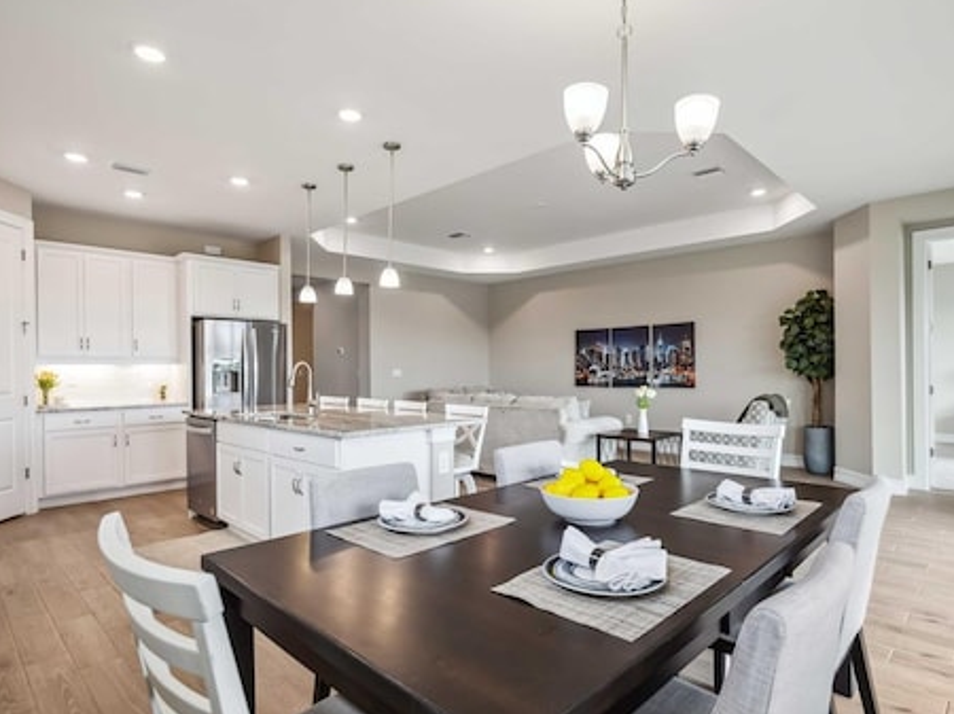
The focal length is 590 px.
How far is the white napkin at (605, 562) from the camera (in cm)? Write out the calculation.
Edge pixels: (556, 555), (667, 571)
Actual size ~ 22.7 cm
Apparent size = sqrt((667 - 556)**2 + (571 - 555)**2) = 112 px
Depth = focal length * actual size / apparent size = 590 * 22.7 / 112 = 119.6 cm
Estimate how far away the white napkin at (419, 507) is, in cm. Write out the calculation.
Edge pixels: (378, 515), (460, 515)
Actual size ~ 22.8 cm
Apparent size = 460 - 378 = 82 px
Depth = focal length * actual size / apparent size = 590 * 22.8 / 82 = 164.0 cm
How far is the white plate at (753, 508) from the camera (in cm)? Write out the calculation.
Edge pixels: (704, 502), (789, 512)
Actual size ~ 25.7 cm
Apparent size = sqrt((789 - 704)**2 + (512 - 502)**2) = 86 px
Depth = focal length * actual size / apparent size = 590 * 25.7 / 86 = 176.3 cm
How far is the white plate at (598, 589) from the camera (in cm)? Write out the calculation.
Edge pixels: (543, 563), (661, 590)
Actual size ~ 24.2 cm
Apparent size = sqrt((661 - 543)**2 + (590 - 563)**2) = 121 px
Depth = focal length * actual size / apparent size = 590 * 24.2 / 121 = 118.0 cm
